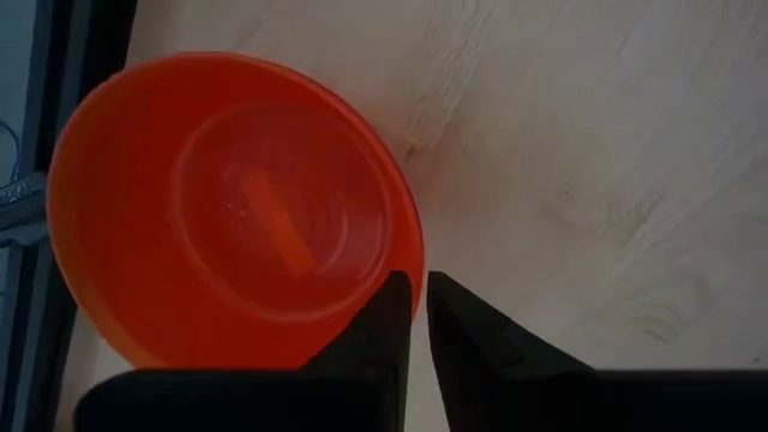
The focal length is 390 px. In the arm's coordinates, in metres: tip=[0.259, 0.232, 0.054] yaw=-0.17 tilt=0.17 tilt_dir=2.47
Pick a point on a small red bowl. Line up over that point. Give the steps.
Small red bowl: pixel (233, 217)
Spot straight below the gripper: (431, 230)
Error right in the picture ≈ -0.076 m
Error up in the picture ≈ 0.008 m
Picture right, in the arm's axes = (cos(yaw), sin(yaw)) = (cos(-0.17), sin(-0.17)) = (0.986, -0.169)
Picture up, in the arm's axes = (-sin(yaw), cos(yaw)) = (0.169, 0.986)
Move = error right × picture right + error up × picture up = -0.076 × (0.986, -0.169) + 0.008 × (0.169, 0.986) = (-0.074, 0.021) m
Goal = tip + move = (0.259, 0.232) + (-0.074, 0.021) = (0.185, 0.253) m
Length of the move = √((-0.074)² + 0.021²) = 0.077 m
Lined up already (within 0.02 m)? 0.077 ≥ 0.02, so no
